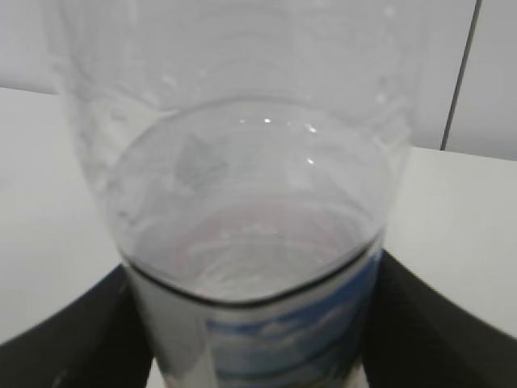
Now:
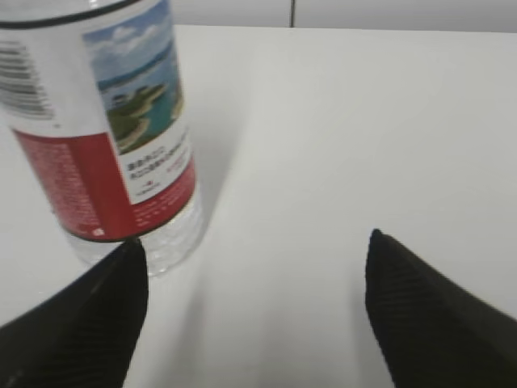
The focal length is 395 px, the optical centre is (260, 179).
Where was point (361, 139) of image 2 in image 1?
out of view
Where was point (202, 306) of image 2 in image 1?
out of view
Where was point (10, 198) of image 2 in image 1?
hidden
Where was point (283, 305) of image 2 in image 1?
out of view
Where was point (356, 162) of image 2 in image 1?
out of view
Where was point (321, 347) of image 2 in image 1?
out of view
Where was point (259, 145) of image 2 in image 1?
hidden
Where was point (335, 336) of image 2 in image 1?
out of view
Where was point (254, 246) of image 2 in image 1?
out of view
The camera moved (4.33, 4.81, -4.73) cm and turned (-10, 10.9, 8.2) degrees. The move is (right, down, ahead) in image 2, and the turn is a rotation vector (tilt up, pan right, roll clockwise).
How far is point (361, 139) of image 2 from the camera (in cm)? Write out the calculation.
In image 1: out of view, so can't triangulate
Depth by eye ≈ 26.0 cm
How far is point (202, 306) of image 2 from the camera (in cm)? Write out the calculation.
In image 1: out of view, so can't triangulate
Depth by eye ≈ 17.5 cm
